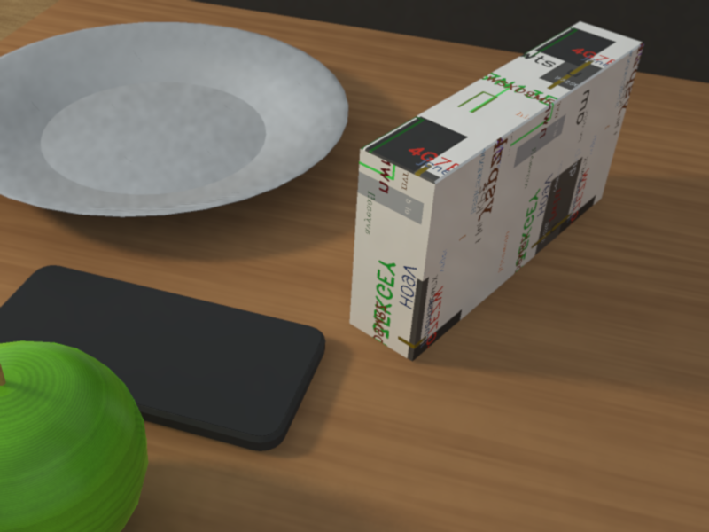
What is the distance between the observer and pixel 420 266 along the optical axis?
0.346 metres

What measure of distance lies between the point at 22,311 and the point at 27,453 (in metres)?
0.145

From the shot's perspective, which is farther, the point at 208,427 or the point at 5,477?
the point at 208,427

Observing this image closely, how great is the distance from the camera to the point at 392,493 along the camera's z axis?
12.77 inches

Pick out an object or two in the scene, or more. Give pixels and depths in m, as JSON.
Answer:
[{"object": "plate", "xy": [160, 118], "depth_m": 0.526}, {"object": "phone", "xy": [175, 352], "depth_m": 0.365}]

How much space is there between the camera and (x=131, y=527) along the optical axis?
1.009 ft

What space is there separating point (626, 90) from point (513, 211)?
0.339ft

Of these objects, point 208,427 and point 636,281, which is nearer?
point 208,427

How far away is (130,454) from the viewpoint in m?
0.273

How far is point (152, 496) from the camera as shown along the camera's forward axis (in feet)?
1.043

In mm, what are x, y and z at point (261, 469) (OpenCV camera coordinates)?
(-35, 78, 330)

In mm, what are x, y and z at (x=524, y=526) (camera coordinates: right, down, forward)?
(62, 95, 316)

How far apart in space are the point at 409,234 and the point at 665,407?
5.25 inches

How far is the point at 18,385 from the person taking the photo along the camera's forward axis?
0.260 meters

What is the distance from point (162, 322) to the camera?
1.244 ft

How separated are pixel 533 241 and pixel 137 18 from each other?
0.376m

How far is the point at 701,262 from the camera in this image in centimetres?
44.6
